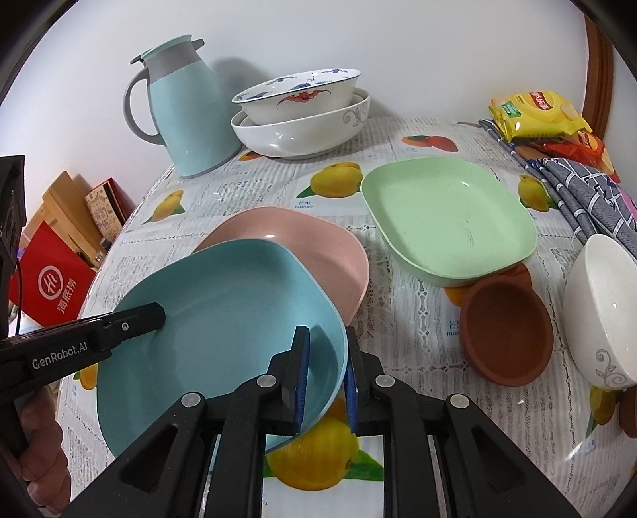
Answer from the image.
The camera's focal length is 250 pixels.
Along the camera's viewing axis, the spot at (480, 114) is 333 mm out.
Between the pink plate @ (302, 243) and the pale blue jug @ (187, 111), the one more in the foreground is the pink plate.
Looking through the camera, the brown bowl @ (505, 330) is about 126 mm away.
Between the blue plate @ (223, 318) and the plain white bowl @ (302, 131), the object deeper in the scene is the plain white bowl.
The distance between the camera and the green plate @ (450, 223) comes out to 198 mm.
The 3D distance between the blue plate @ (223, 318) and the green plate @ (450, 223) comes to 202 mm.
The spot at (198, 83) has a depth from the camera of 244 mm.
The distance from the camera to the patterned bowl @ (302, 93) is 215 mm.
